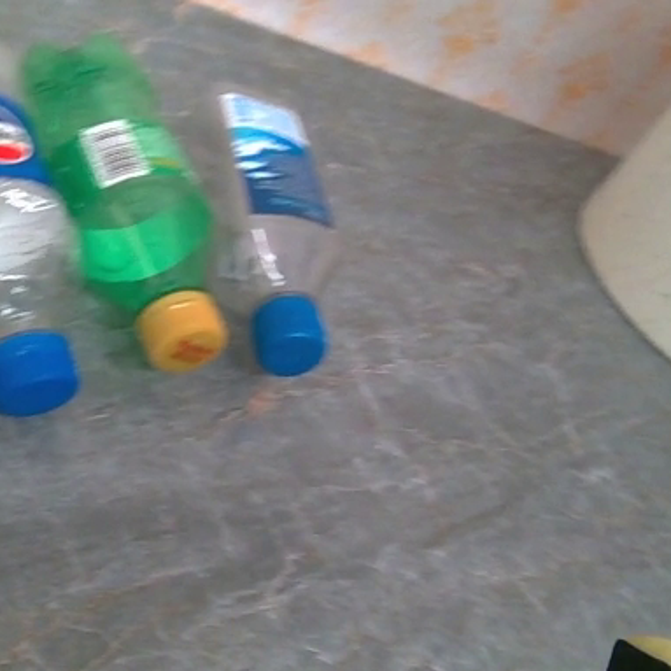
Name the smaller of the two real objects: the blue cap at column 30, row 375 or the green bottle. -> the blue cap
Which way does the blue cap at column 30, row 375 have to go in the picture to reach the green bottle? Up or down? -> up
